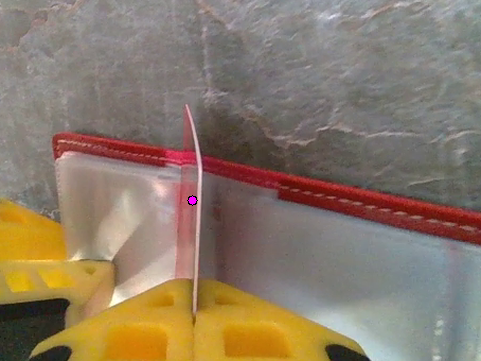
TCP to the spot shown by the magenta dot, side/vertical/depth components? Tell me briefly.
0.1 inches left, 0.1 inches up and 1.4 inches forward in the gripper frame.
